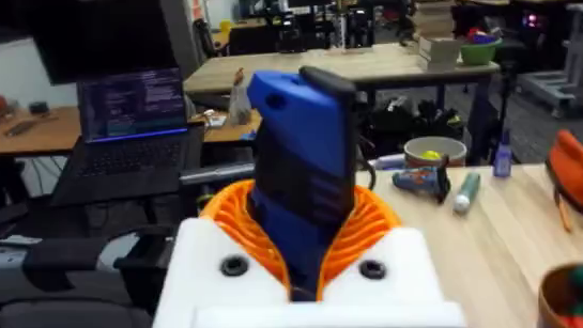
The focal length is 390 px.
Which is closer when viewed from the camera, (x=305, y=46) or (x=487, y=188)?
(x=487, y=188)

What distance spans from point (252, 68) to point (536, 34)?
9.451ft

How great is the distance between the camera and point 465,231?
0.712 metres

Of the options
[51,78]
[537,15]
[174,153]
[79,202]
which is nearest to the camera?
[79,202]

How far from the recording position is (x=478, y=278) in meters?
0.607

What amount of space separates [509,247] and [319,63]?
1.980 m

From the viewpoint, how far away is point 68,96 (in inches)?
106.44

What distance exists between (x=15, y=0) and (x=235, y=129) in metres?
1.958

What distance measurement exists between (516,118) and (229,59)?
2.289m

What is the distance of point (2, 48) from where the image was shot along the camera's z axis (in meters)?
2.252

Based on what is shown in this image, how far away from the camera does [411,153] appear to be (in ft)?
3.355

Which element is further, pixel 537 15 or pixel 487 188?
pixel 537 15

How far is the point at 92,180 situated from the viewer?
1025 mm

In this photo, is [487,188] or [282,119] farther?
[487,188]

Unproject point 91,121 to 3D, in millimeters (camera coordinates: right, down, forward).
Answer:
(-585, -126, 1147)

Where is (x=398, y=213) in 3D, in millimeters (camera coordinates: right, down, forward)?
(214, 98, 782)

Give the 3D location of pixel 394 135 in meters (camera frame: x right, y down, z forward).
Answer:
(0.675, -0.191, 2.569)

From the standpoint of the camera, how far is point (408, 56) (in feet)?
7.899

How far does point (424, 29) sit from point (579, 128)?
1.416 metres

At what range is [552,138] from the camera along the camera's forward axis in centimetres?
270.8

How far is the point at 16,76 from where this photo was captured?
2.325 m

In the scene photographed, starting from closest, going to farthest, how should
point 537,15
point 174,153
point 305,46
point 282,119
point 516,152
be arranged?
point 282,119
point 174,153
point 516,152
point 305,46
point 537,15

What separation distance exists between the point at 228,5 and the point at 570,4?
13.560 ft
